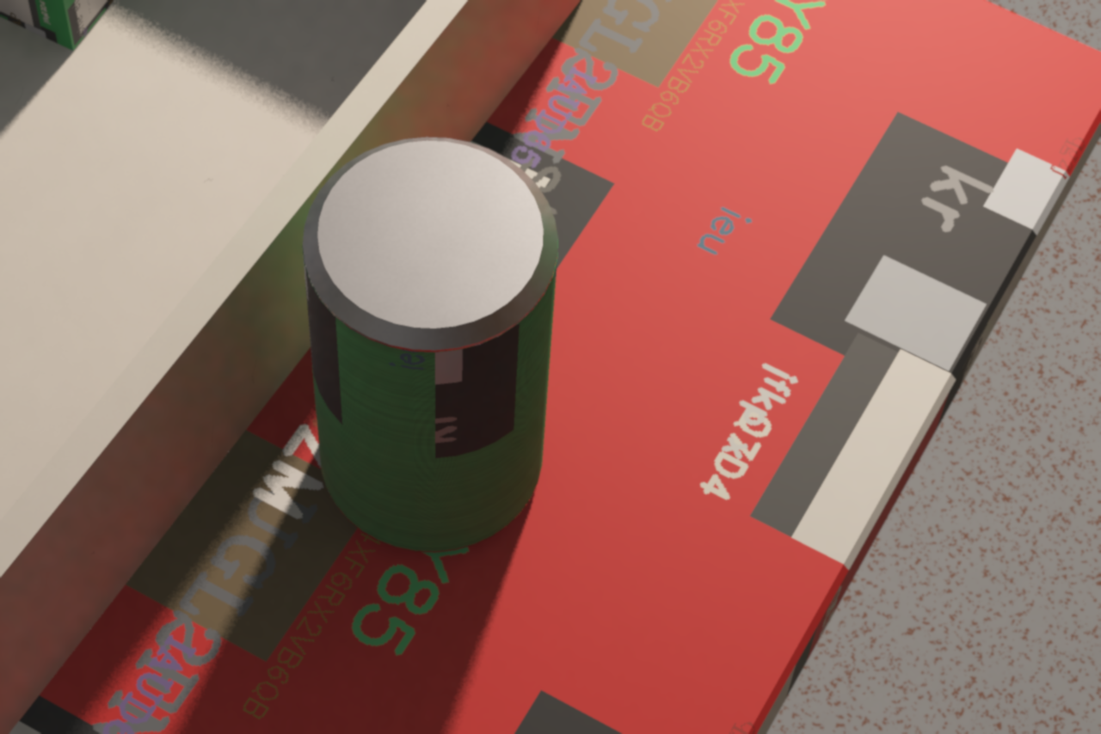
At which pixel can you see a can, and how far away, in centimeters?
(430, 339), 64.0 centimeters

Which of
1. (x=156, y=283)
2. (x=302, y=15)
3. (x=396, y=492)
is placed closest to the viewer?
(x=396, y=492)

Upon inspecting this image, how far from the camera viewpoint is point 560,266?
796mm

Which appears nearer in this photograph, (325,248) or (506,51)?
(325,248)

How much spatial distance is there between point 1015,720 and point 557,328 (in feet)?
2.538

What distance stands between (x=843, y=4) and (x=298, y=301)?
22.7cm

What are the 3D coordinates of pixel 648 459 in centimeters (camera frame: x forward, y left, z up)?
(76.2, -3.0, -2.8)

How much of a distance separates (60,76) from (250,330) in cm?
14.7

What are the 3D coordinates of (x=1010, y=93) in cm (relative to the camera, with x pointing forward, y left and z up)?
(83.7, -15.1, 9.0)

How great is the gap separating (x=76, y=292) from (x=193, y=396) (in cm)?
8.9

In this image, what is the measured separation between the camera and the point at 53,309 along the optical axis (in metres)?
0.777

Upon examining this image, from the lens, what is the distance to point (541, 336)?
26.35 inches

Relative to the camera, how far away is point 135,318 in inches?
30.57

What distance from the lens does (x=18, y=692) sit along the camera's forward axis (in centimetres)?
70.1

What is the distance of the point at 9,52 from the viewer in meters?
0.826

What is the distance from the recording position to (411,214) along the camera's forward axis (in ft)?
2.154

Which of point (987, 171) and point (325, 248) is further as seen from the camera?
point (987, 171)

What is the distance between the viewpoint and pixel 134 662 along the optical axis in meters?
0.722
